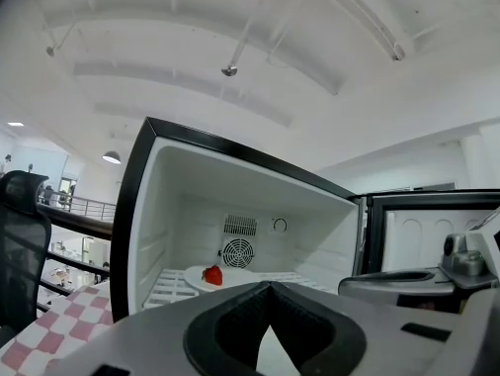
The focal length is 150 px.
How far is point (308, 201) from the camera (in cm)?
29.4
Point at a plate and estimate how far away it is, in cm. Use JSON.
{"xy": [235, 276], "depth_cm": 31.8}
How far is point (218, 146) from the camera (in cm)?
16.0
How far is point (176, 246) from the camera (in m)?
0.305
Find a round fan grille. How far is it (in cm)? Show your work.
Pixel: (237, 253)
Endpoints: (222, 253), (253, 253)
Span in pixels = 253 - 222 = 31 px
Real span: about 7.9 cm
Distance from the camera = focal length * real span / span in pixels = 150 * 7.9 / 31 = 38.2 cm
